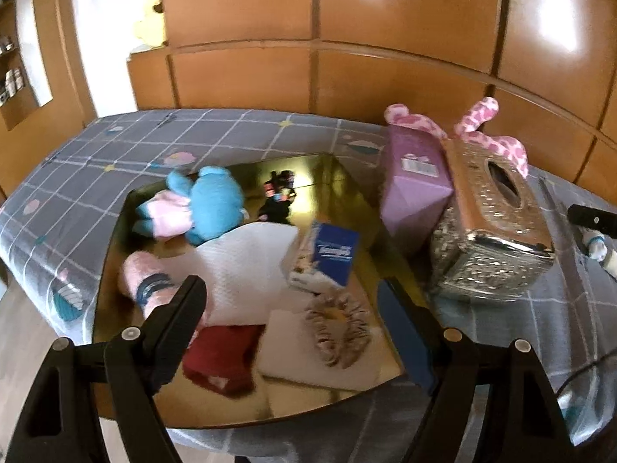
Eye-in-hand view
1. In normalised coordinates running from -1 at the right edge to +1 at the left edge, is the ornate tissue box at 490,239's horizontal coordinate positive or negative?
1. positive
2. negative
2
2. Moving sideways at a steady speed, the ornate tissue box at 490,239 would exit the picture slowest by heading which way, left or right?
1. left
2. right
1
